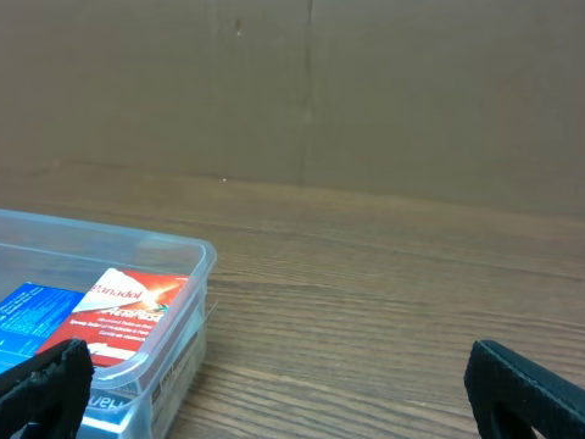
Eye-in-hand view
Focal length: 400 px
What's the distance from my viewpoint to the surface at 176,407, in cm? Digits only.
26.8
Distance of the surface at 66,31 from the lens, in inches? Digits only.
23.3
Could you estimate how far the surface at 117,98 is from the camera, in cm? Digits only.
63.0
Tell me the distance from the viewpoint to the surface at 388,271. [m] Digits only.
0.443
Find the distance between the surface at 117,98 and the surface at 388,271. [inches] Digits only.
19.8
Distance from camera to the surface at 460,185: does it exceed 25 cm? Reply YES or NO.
YES
